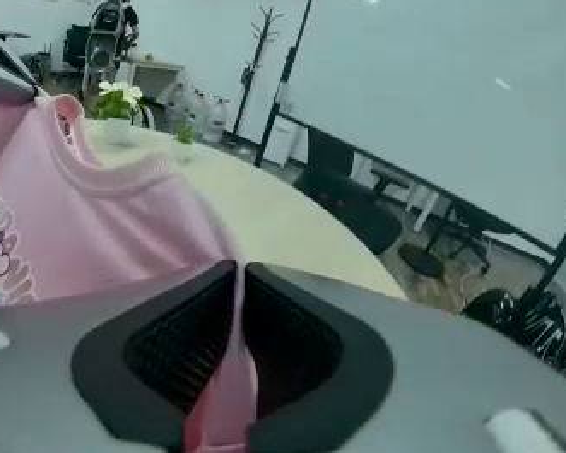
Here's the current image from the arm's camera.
Input: What's the camera's distance to pixel (284, 9)?
Output: 2.3 meters
Input: Checking: how far is pixel (31, 35) from pixel (247, 212)?
Output: 5.0 meters
Input: Tell me how far into the scene pixel (209, 154) sits, measured from the camera.
Output: 0.7 meters
Input: Guess how far pixel (31, 35) is from the lens.
Output: 2.1 meters
Input: 7 meters — is pixel (190, 89) closer than that to the camera?
Output: Yep
